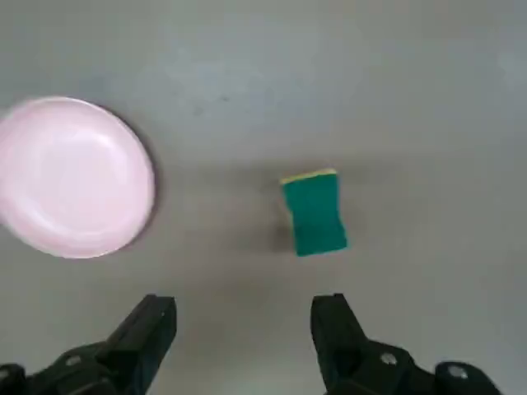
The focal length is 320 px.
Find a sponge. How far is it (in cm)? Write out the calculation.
Pixel: (310, 192)
Edges: (308, 173), (324, 251)
Size in pixels = √((324 - 308)² + (251 - 173)²) = 80 px
Actual size ≈ 10.2 cm
Distance = focal length · actual size / size in pixels = 320 · 10.2 / 80 = 40.8 cm
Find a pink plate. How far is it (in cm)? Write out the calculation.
Pixel: (77, 176)
Edges: (76, 99), (76, 257)
Size in pixels = 257 - 99 = 158 px
Actual size ≈ 19.9 cm
Distance = focal length · actual size / size in pixels = 320 · 19.9 / 158 = 40.3 cm
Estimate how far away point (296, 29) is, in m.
0.370
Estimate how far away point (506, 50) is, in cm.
37.7
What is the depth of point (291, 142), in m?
0.400
